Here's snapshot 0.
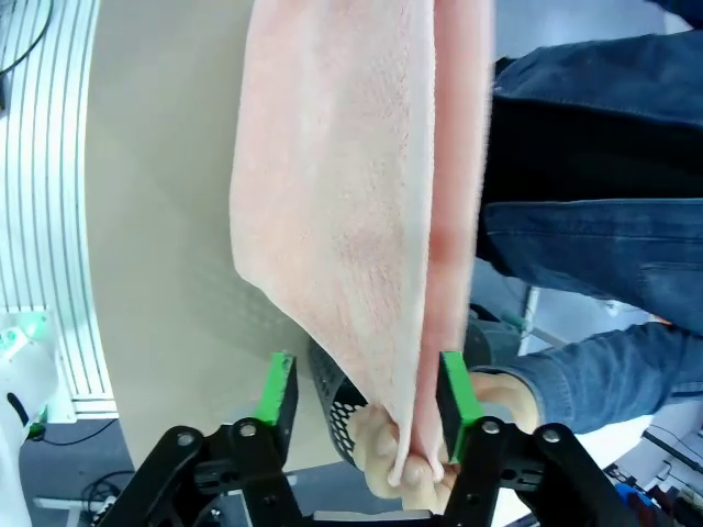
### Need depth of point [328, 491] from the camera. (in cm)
183.2 centimetres

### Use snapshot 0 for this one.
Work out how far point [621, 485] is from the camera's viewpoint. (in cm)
186.9 centimetres

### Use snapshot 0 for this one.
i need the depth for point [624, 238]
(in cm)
40.6 centimetres

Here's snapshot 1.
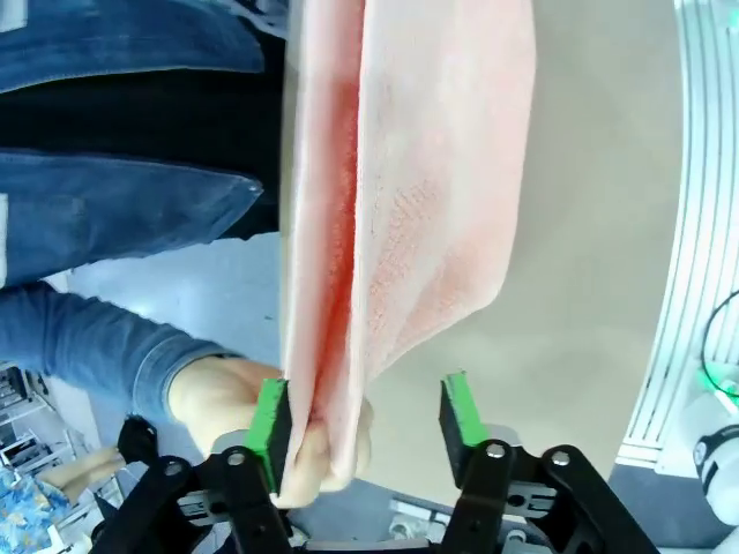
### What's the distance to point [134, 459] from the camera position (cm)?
243.9 centimetres

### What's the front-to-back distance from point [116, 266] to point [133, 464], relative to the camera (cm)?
48.6 centimetres

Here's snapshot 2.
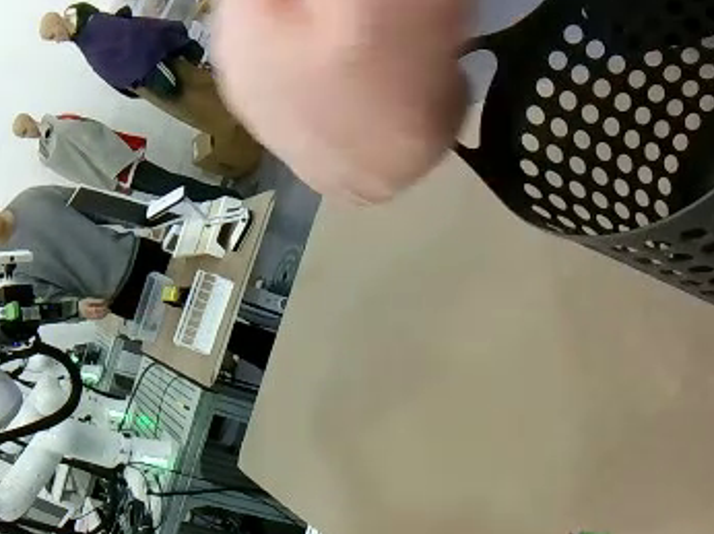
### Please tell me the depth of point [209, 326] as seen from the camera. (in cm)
215.7 centimetres

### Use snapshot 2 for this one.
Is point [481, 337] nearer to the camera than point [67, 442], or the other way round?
point [481, 337]

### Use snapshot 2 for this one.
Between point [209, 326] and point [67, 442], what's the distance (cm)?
56.7 centimetres

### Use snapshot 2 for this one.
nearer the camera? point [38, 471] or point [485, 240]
point [485, 240]

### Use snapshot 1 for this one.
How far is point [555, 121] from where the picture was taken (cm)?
47.9 centimetres

